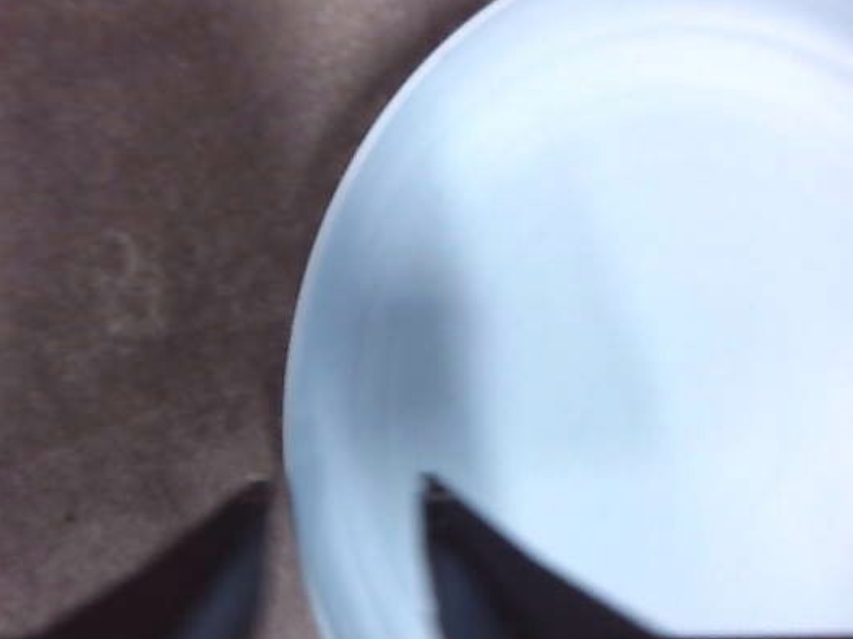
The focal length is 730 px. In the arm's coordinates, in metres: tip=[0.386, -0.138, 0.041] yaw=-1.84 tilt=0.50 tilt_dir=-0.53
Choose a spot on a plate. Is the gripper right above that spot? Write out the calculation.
Plate: at (576, 333)
Spot straight below the gripper: (334, 492)
Gap right in the image ≈ 0.059 m
Gap up in the image ≈ 0.035 m
Image right, in the arm's axes = (cos(yaw), sin(yaw)) = (cos(-1.84), sin(-1.84)) = (-0.266, -0.964)
Image up, in the arm's axes = (-sin(yaw), cos(yaw)) = (0.964, -0.266)
Move = gap right × image right + gap up × image up = 0.059 × (-0.266, -0.964) + 0.035 × (0.964, -0.266) = (0.018, -0.066) m
Target = tip + move = (0.386, -0.138) + (0.018, -0.066) = (0.404, -0.204) m
Length of the move = √(0.018² + (-0.066)²) = 0.068 m
Lined up (within 0.02 m)? 0.068 ≥ 0.02, so no
